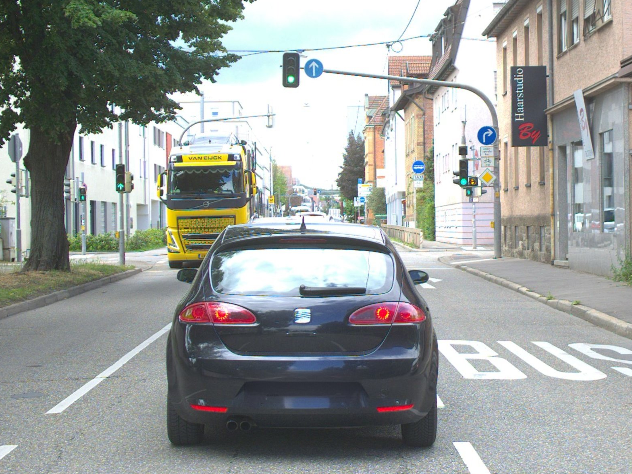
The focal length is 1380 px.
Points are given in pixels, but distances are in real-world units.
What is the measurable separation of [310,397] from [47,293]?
1838 cm

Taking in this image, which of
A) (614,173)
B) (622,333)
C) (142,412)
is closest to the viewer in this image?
(142,412)

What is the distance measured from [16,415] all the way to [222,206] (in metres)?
30.5

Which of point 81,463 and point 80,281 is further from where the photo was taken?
point 80,281

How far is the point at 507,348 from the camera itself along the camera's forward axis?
627 inches

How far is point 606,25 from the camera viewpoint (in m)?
30.0

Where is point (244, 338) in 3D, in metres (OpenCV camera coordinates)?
(-0.43, 0.60, 8.26)

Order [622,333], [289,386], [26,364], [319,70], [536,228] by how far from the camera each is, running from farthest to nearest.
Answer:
[319,70] → [536,228] → [622,333] → [26,364] → [289,386]

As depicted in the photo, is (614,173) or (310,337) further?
(614,173)

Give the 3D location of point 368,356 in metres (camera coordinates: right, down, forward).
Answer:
(0.31, 0.70, 8.18)

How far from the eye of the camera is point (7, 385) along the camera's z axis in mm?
12904

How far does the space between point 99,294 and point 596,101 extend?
11.3m

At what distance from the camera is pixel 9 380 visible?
13.3 metres

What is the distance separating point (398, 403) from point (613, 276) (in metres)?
21.3

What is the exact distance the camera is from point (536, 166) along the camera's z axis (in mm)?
39360

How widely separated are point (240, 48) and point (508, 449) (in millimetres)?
27389

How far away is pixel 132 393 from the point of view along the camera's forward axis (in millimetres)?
11930

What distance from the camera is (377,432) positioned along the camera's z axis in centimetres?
821

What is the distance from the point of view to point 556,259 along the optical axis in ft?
118

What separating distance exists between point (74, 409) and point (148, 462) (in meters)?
2.65

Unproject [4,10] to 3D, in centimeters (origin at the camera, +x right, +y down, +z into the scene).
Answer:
(-674, -487, 3001)

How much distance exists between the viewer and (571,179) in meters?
33.6

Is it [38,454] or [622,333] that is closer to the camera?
[38,454]
